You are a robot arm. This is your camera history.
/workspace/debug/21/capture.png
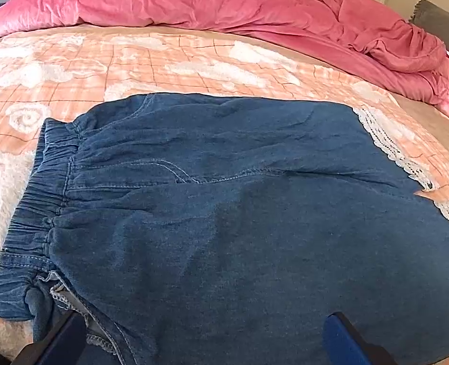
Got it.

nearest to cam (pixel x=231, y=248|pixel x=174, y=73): pixel x=231, y=248
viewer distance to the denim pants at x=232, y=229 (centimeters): 21.3
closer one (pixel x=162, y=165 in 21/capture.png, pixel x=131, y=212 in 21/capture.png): pixel x=131, y=212 in 21/capture.png
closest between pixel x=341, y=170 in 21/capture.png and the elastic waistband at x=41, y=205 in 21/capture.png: elastic waistband at x=41, y=205 in 21/capture.png
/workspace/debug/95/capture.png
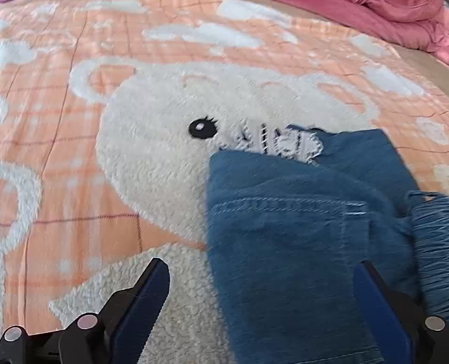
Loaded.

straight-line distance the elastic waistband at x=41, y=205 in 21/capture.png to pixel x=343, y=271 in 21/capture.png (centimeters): 23.6
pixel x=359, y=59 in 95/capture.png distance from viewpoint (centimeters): 46.8
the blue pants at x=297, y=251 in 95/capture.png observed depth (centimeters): 14.4
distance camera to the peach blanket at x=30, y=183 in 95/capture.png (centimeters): 17.7
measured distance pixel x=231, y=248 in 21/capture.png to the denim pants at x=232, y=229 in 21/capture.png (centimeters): 1.6
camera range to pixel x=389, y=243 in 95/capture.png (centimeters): 14.2
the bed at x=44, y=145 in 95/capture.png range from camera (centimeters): 20.4
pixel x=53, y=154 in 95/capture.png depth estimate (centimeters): 20.0
